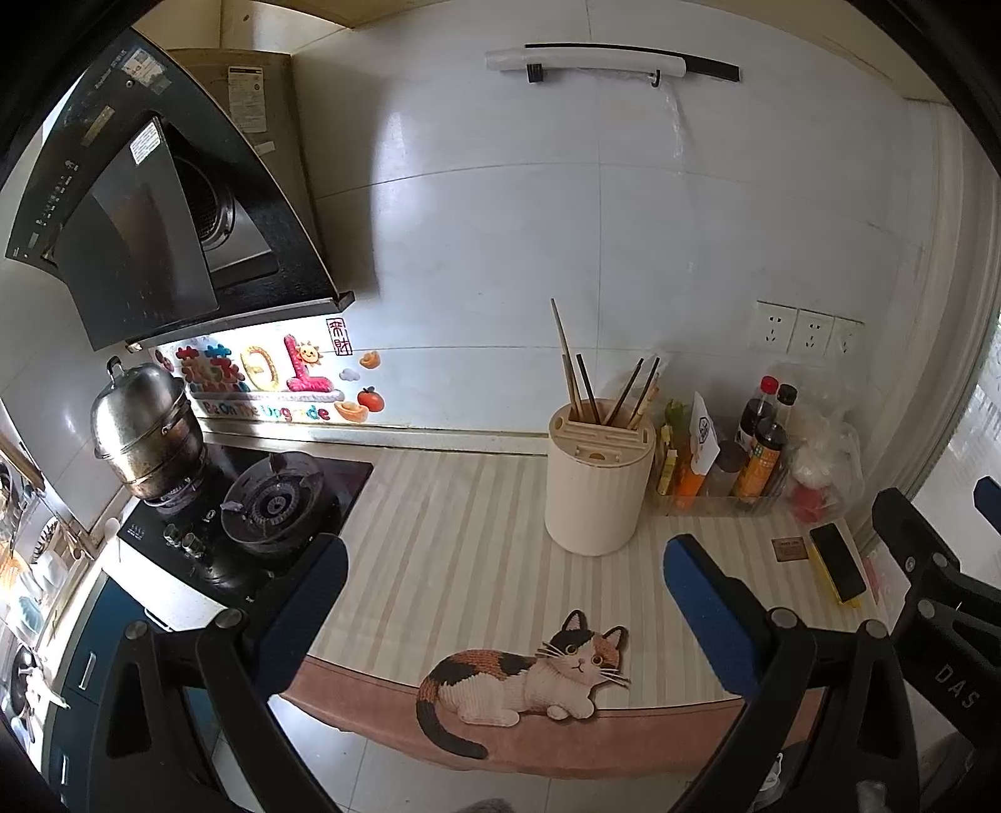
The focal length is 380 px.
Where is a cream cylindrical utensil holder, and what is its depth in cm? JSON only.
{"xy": [599, 467], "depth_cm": 44.0}
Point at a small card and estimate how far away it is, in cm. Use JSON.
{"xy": [790, 548], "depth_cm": 50.8}
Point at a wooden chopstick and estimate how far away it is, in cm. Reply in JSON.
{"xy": [617, 410], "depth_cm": 51.0}
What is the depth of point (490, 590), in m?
0.525
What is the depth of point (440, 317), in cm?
60.8
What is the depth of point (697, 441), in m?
0.547
